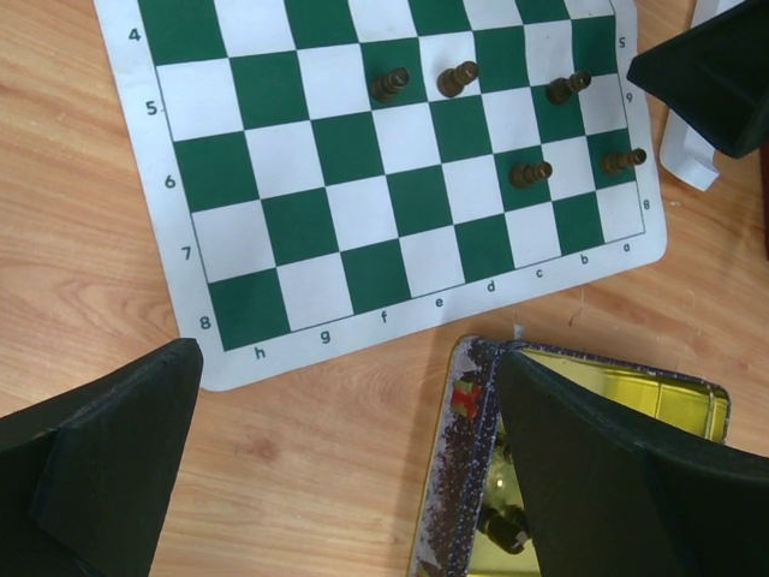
**Question:** How much reach is still needed along the approach axis to get level with the board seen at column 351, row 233?
[A] 0.133 m
[B] 0.290 m
**Answer:** [A] 0.133 m

**Question:** Is the dark brown pawn seen at column 562, row 87 to the gripper's left or to its right?
[A] left
[B] right
**Answer:** [B] right

**Question:** Ignoring left-right and up-down, how far ahead of the fingers along the gripper's axis is the dark brown pawn seen at column 562, row 87?
[A] 0.232 m
[B] 0.134 m
**Answer:** [A] 0.232 m

**Question:** Is the gripper's aim off the board by no more than 0.047 m?
[A] No
[B] Yes
**Answer:** [A] No

